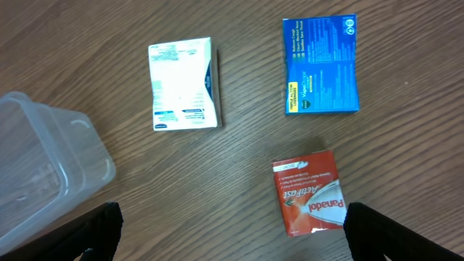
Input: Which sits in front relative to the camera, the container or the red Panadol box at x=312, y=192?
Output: The red Panadol box.
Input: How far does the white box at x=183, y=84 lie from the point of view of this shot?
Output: Roughly 28.8 cm.
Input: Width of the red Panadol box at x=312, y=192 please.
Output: Roughly 6.9 cm.
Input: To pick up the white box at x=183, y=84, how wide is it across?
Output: Roughly 8.4 cm.
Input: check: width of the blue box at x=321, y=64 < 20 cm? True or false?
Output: True.
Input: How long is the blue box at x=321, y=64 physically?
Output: Roughly 11.3 cm.
